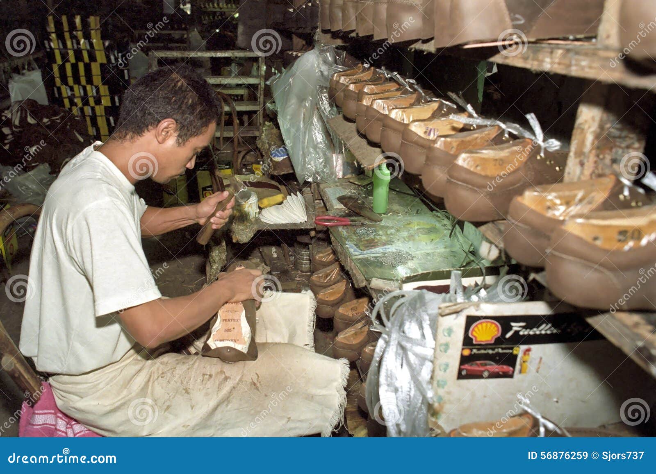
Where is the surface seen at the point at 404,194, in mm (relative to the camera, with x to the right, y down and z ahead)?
(655, -362, 3779)

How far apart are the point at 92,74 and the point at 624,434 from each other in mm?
8784

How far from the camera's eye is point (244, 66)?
6.77 meters

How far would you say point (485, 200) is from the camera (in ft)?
4.17

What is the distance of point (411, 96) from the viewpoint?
213 cm

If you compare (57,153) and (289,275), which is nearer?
(289,275)

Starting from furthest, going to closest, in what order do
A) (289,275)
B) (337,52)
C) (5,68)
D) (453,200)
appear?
(5,68) → (289,275) → (337,52) → (453,200)

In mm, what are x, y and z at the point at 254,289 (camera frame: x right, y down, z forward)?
(-384, 273, 2316)

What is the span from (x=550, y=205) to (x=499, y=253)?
0.53m

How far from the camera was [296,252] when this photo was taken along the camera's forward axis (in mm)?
5094

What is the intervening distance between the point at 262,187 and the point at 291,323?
2.31 meters

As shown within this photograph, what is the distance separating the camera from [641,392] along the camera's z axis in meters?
1.54

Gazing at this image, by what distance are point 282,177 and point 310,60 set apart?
190 centimetres

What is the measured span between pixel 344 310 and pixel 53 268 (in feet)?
6.11

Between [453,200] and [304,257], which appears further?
[304,257]

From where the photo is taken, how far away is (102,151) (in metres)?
1.90

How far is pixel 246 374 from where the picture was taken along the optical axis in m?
2.18

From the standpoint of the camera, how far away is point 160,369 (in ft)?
7.04

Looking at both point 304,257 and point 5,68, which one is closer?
point 304,257

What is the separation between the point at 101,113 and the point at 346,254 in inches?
277

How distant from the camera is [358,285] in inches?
102

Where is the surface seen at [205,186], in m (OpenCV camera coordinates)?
(-1.55, -0.64, 5.59)

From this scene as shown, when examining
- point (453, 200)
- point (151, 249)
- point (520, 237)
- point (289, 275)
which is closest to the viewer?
point (520, 237)
